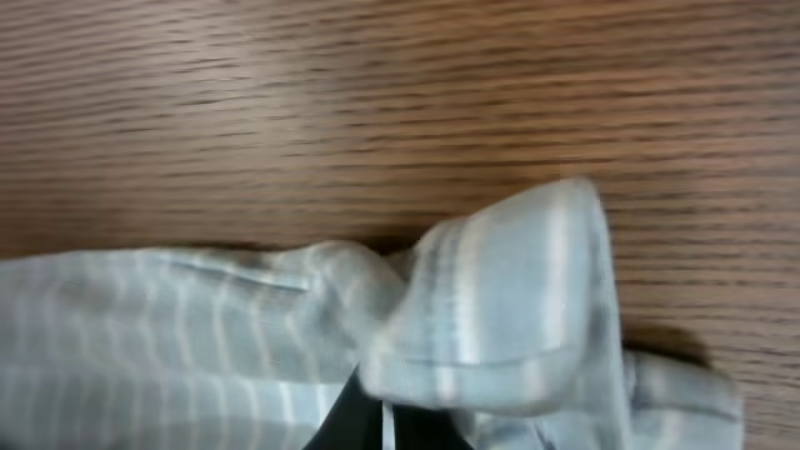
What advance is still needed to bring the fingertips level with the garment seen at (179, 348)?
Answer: 0.016 m
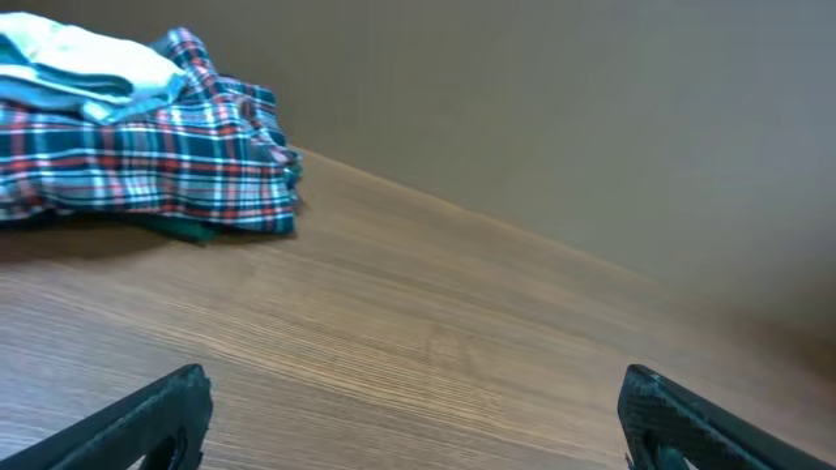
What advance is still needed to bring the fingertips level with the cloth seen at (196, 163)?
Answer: 0.259 m
